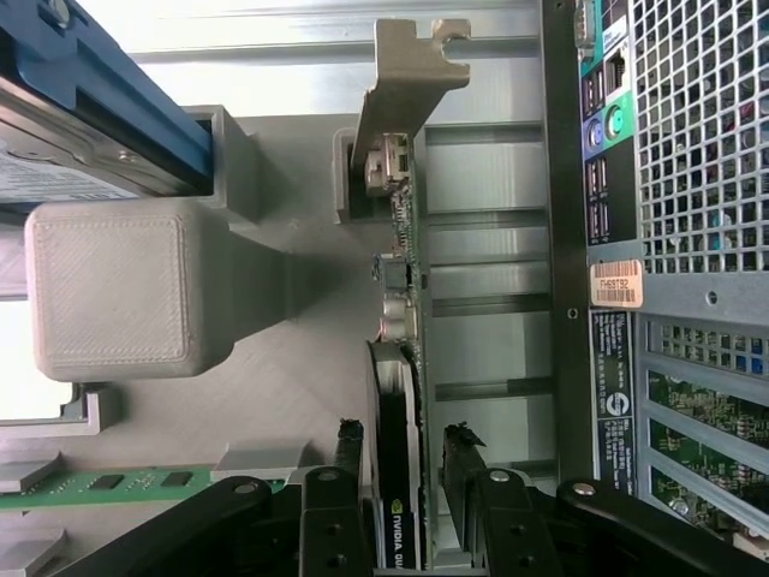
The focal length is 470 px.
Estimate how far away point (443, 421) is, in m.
0.223
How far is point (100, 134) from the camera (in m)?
0.110
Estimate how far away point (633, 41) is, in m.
0.162
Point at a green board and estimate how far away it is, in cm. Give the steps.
Pixel: (67, 487)
Opposite edges: (27, 492), (209, 480)
Size in the image = sqrt((209 - 27)**2 + (492 - 480)**2) = 182 px
Actual size ~ 7.3 cm
Depth = focal length * actual size / size in the image = 470 * 7.3 / 182 = 18.9 cm
